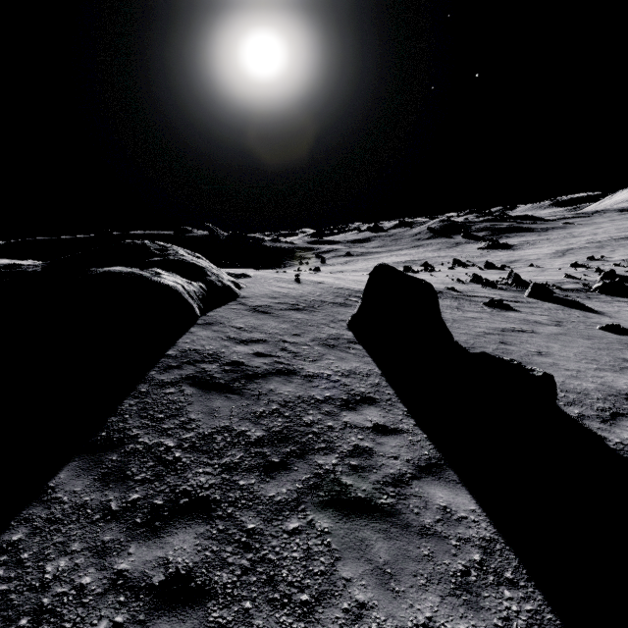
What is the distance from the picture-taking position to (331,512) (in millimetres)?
4562

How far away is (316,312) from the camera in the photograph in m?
13.7

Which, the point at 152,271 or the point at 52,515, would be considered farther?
the point at 152,271

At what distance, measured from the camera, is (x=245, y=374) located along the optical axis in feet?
26.2

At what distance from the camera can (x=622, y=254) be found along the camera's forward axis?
1975 inches

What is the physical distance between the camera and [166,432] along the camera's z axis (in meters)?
5.86

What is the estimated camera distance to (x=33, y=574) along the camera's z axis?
11.9 feet

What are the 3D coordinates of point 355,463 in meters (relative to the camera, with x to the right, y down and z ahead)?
(0.72, 2.60, 5.45)

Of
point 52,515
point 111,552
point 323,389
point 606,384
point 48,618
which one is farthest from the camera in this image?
point 606,384

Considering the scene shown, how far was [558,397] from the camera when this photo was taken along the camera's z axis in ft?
26.4

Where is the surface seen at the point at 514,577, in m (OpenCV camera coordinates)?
(2.44, 3.20, 3.82)

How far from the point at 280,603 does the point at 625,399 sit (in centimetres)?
968

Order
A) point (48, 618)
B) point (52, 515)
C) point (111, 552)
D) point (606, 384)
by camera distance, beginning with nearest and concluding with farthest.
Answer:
point (48, 618)
point (111, 552)
point (52, 515)
point (606, 384)

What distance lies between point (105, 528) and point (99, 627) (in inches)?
45.2

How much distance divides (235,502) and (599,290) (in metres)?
34.2

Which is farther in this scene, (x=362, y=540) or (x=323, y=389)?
(x=323, y=389)

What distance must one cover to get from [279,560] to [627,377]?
37.7 feet

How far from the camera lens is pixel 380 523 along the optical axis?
443 centimetres

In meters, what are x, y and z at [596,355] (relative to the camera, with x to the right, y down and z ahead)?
(10.16, 1.50, 11.31)

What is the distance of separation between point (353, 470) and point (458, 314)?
13323mm

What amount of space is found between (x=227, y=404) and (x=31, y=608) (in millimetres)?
3789

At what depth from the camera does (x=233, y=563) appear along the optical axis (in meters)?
3.86

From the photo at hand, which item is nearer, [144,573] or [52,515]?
[144,573]
